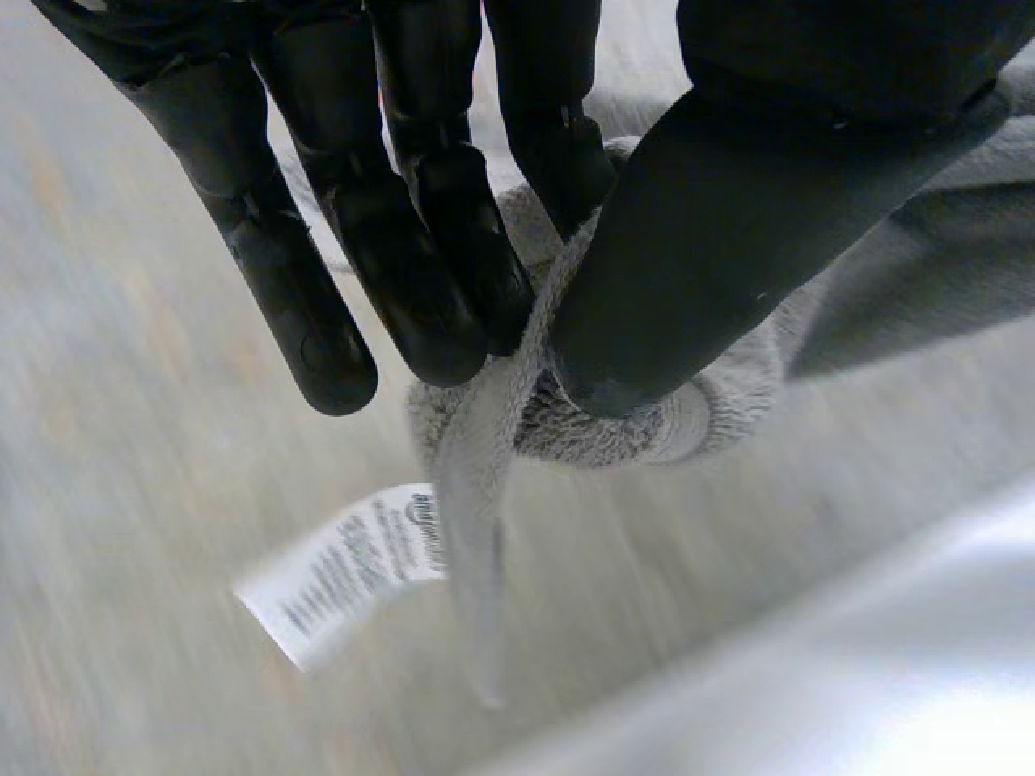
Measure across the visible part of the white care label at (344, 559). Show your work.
Real size ~ 8.0 cm
Opposite edges: (322, 525), (375, 604)
Size in pixels = sqrt((375 - 322)**2 + (604 - 525)**2) = 95 px
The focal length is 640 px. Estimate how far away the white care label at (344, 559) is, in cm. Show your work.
Depth = focal length * real size / size in pixels = 640 * 8.0 / 95 = 53.9 cm
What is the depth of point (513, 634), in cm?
55.2
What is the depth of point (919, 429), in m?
0.666
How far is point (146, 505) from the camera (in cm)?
50.2
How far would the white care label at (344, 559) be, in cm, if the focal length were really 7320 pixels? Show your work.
Depth = focal length * real size / size in pixels = 7320 * 8.0 / 95 = 616.4 cm
